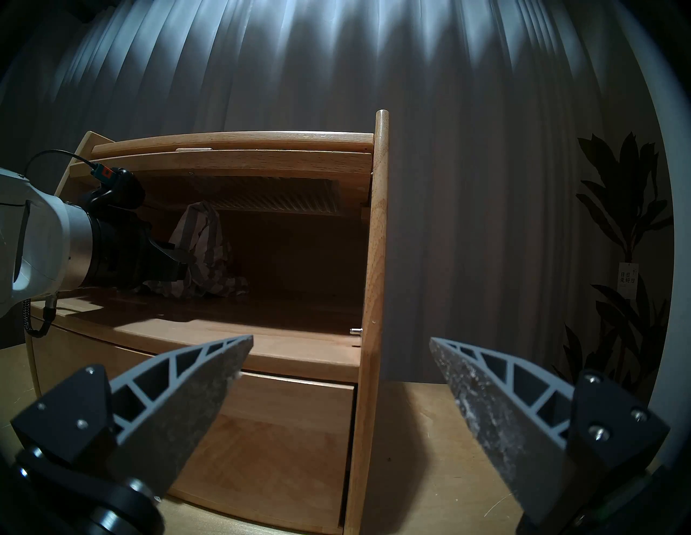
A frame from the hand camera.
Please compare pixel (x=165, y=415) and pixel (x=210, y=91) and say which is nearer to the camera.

Pixel (x=165, y=415)

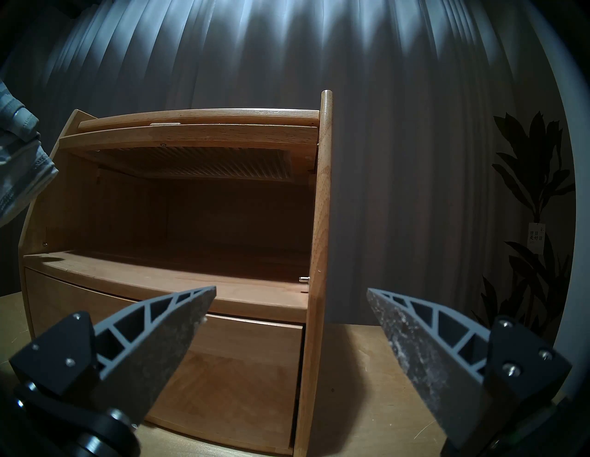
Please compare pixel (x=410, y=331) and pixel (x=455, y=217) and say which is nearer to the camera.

Pixel (x=410, y=331)

